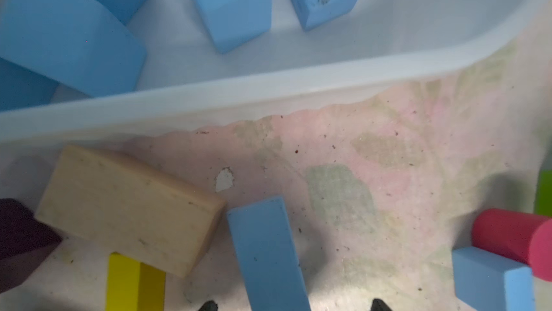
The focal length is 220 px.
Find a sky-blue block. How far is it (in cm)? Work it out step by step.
Location: (260, 229)
Edge pixels: (241, 273), (298, 259)
Size in the image = sqrt((298 - 241)^2 + (273 - 259)^2) = 59 px
Physical size ≈ 2.7 cm
Depth = focal length * physical size / size in the image = 220 * 2.7 / 59 = 10.1 cm
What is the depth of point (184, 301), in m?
0.11
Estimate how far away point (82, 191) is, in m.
0.08
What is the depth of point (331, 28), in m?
0.11
